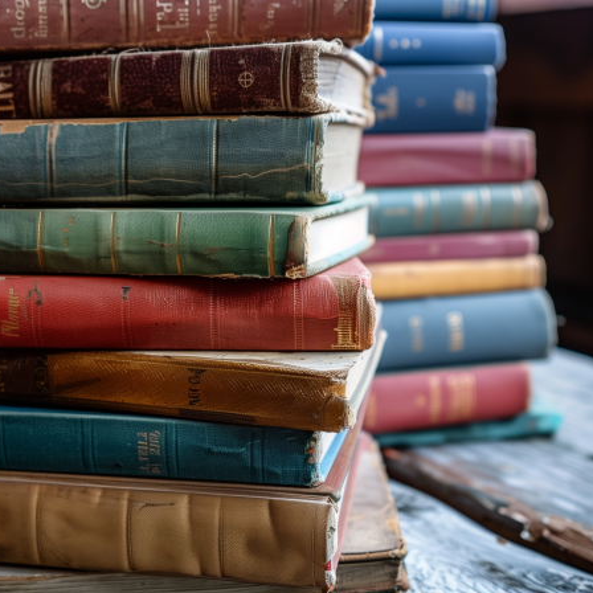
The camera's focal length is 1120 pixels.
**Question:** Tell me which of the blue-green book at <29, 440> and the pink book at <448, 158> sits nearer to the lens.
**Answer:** the blue-green book

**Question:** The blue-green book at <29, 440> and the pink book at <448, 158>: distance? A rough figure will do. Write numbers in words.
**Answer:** twenty-seven centimetres

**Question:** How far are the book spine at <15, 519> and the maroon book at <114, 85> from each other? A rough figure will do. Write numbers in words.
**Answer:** fifteen centimetres

